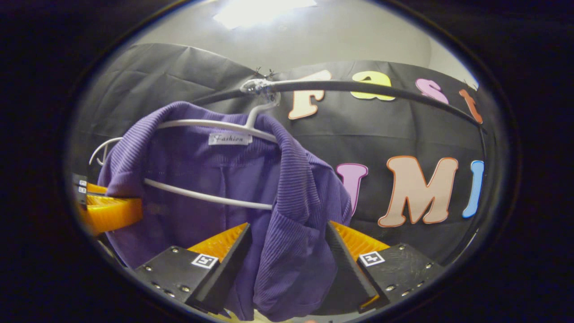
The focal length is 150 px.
- true distance the spot at (291, 251) to the spot at (305, 230): 1.4 inches.
- nearer item, the spot at (248, 232) vs the spot at (302, 206): The spot at (248, 232).
- the spot at (291, 251) depth value: 5.8 inches.
